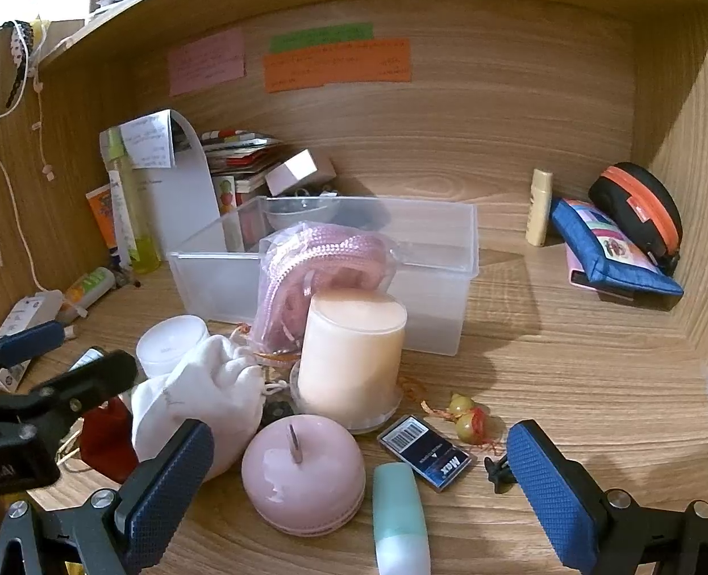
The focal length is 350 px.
I need to know which of the pink round candle near (303, 477) and the blue pouch near (615, 255) is farther from the camera.
=> blue pouch
Distance from the dark card near (427, 451) to the cream candle near (350, 361) (centimeters)?
=> 6.8
What's the camera's distance to the cream candle near (350, 361) (centimeters)?
=> 17.1
please estimate depth for the dark card near (427, 451)
[centimeters]
=> 17.5
Quick one: depth of the white drawstring pouch near (205, 398) (centimeters)?
=> 15.9
Which is at a greater distance from the camera, the spot at pixel (497, 500) or the spot at pixel (544, 557)?
=> spot at pixel (497, 500)
At what distance from the camera does the mint tube near (402, 528) appear (centimeters)?
=> 13.0
